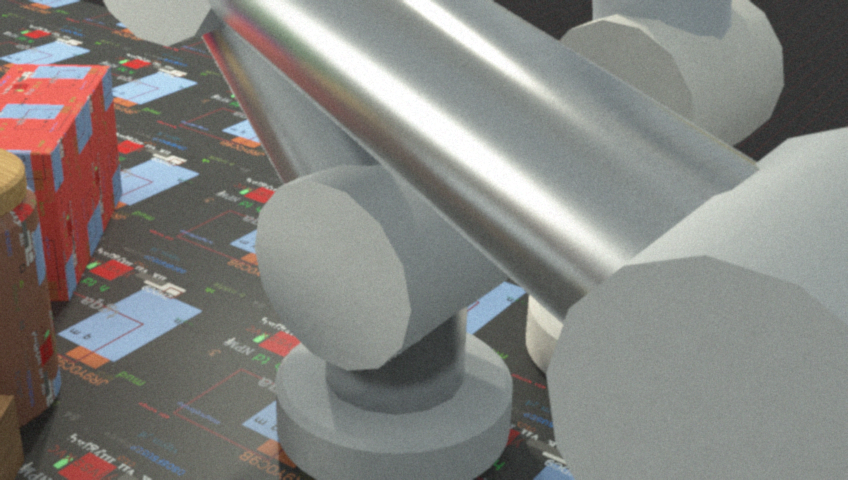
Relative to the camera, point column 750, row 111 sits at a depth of 61.3 cm.
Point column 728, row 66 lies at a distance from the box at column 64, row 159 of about 40.3 cm.
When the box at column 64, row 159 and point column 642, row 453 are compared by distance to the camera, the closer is point column 642, row 453.
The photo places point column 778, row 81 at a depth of 62.9 cm.
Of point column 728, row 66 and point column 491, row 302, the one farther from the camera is point column 491, row 302.
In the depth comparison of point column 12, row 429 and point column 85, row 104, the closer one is point column 12, row 429.
